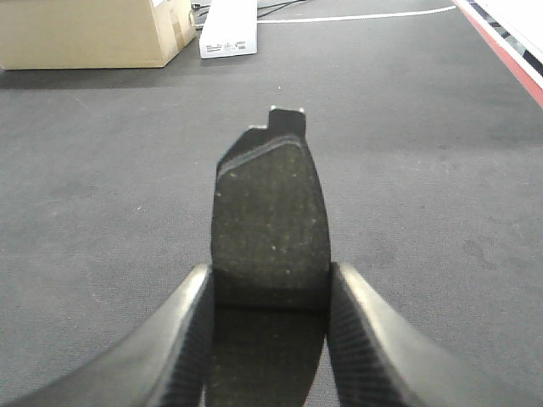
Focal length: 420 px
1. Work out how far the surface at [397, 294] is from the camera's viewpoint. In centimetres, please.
42.0 centimetres
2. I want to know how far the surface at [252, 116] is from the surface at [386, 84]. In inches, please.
11.0 inches
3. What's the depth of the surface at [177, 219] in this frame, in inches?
21.5 inches
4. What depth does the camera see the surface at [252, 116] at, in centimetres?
76.9 centimetres
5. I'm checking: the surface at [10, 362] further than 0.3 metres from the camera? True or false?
True
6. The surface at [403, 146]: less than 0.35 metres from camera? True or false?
False
